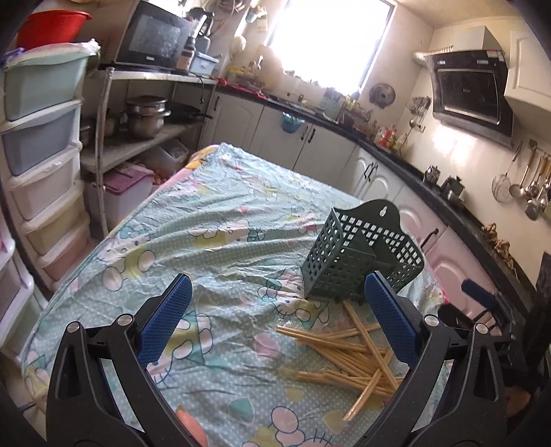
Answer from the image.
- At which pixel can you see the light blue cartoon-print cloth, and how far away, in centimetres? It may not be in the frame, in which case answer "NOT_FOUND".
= (206, 240), 32.1 centimetres
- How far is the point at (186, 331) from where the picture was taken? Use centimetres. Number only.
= 19.7
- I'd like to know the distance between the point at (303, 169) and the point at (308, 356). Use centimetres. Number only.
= 168.8
